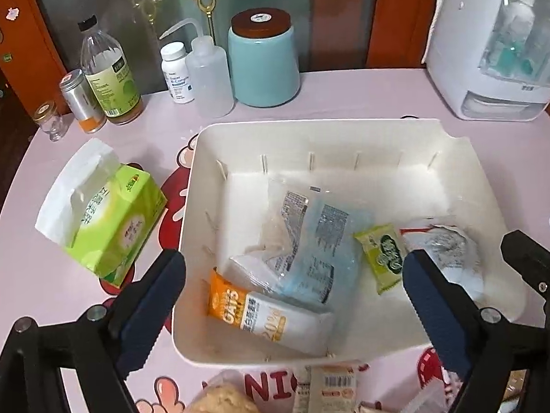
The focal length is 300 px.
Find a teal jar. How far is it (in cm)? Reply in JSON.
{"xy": [262, 36], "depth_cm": 37.3}
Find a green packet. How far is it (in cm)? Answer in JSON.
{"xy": [384, 247], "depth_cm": 30.0}
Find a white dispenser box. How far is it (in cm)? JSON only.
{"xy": [509, 23], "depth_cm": 31.5}
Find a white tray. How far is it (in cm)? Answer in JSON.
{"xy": [405, 166], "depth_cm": 38.8}
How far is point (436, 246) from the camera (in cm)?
27.7
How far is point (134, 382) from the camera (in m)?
0.226
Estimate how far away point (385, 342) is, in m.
0.258
